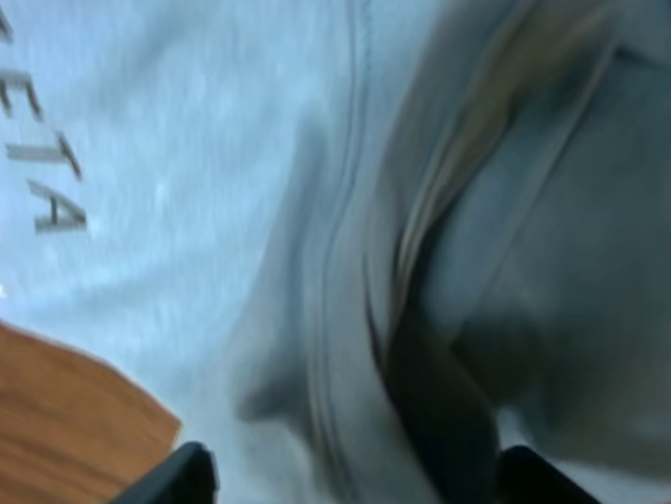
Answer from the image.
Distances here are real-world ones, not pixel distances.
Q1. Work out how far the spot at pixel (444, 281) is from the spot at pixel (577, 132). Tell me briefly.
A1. About 3.4 cm apart.

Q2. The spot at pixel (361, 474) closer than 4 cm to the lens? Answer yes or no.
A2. No.

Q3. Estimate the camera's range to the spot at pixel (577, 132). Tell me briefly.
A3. Looks like 9.1 cm.

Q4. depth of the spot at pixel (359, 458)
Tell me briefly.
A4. Somewhere near 9.9 cm.

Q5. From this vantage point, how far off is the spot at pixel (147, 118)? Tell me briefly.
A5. Depth: 11.2 cm.

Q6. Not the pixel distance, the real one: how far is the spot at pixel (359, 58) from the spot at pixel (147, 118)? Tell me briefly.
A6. I get 4.5 cm.

